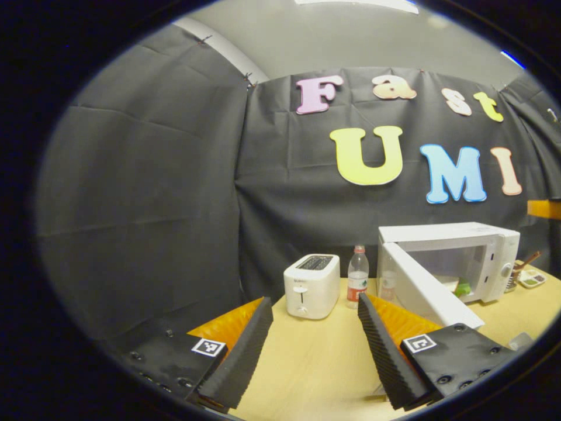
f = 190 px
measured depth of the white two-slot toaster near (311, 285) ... 452mm
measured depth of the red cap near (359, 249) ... 517mm
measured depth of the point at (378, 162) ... 731mm
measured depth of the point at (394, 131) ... 703mm
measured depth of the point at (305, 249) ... 837mm
